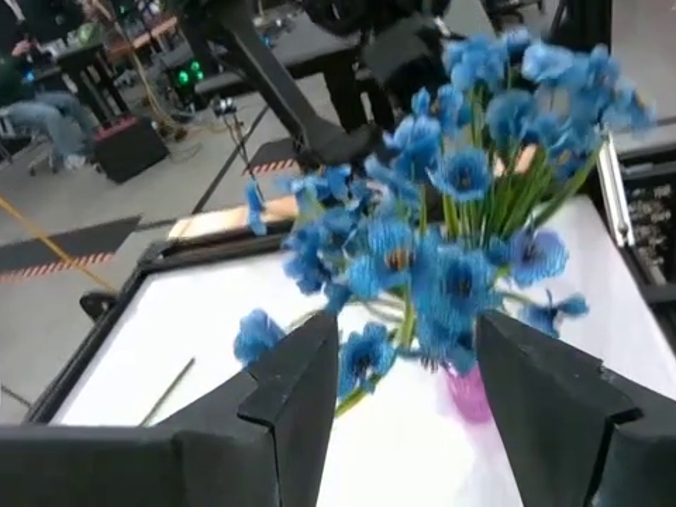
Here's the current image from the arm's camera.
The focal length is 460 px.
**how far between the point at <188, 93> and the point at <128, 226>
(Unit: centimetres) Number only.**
232.4

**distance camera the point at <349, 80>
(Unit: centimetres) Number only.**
120.4

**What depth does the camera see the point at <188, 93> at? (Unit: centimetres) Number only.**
502.1

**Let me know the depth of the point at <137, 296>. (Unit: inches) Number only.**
30.8

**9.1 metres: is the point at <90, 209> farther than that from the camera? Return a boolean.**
False

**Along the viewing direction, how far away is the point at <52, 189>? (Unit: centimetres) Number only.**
448.3

